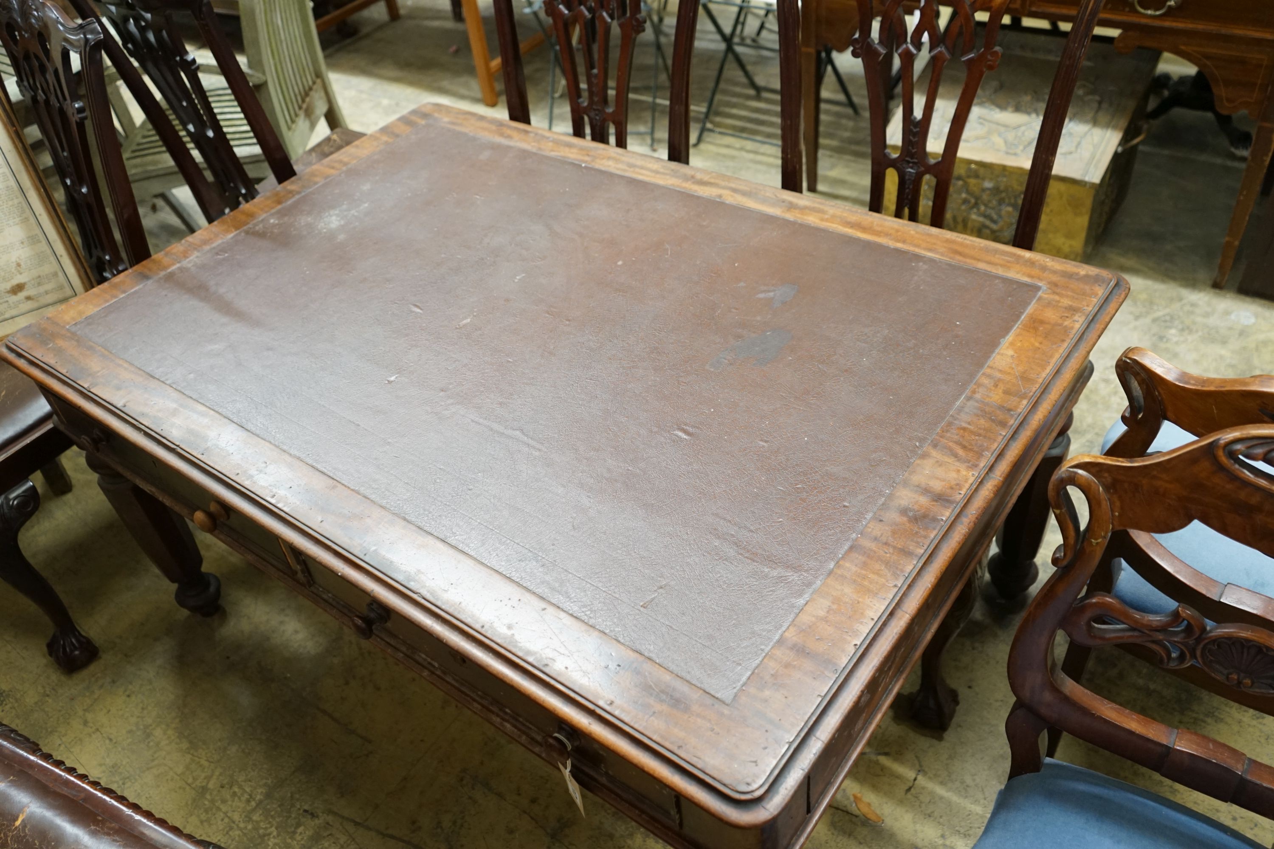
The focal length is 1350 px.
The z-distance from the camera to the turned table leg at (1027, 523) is 6.8 ft.
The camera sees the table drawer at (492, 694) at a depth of 5.3 ft.
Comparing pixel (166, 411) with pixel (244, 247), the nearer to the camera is pixel (166, 411).
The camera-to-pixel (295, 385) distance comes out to 5.9 ft.
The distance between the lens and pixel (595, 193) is 6.9 ft.
